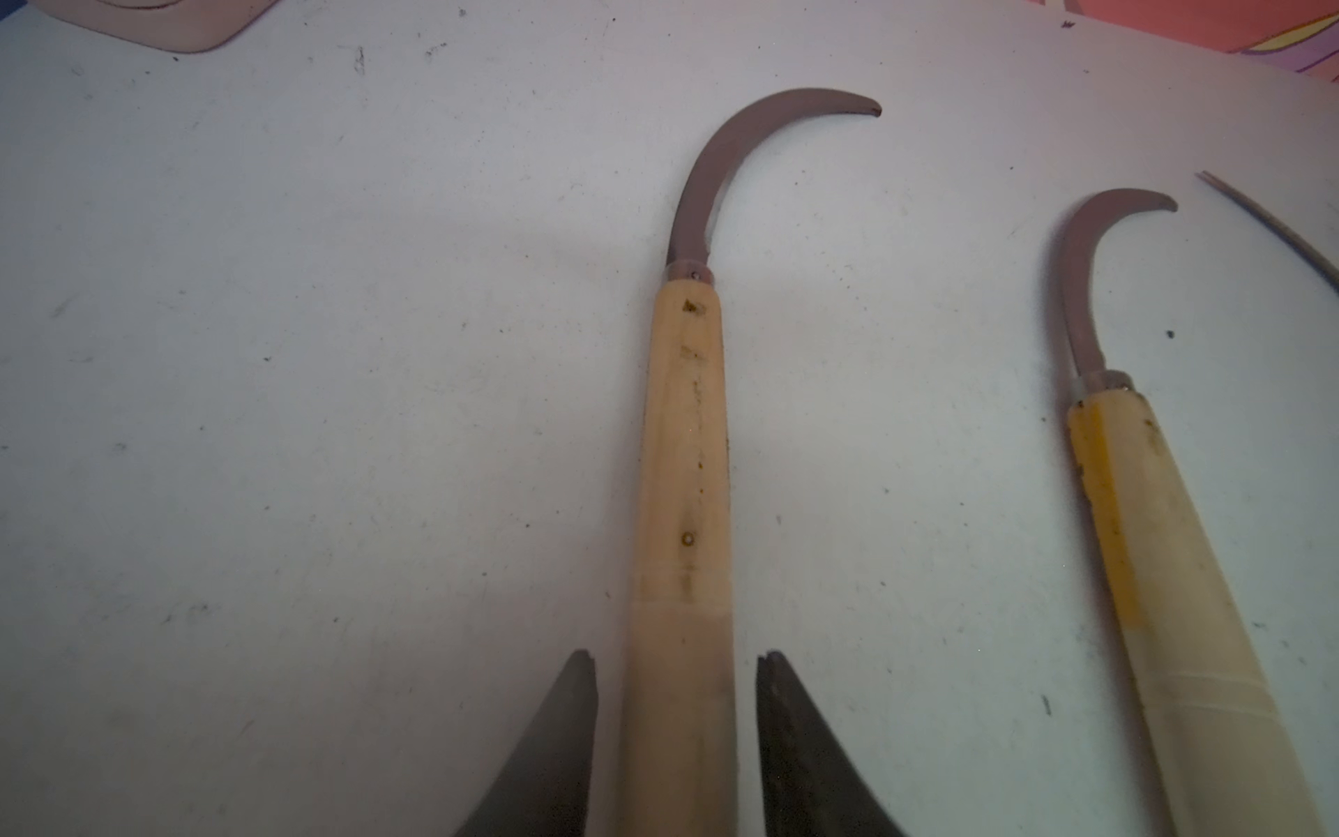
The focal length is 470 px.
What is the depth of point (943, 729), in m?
0.114
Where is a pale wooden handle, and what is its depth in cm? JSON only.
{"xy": [685, 448], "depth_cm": 11.1}
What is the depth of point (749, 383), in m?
0.148
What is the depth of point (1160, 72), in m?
0.310
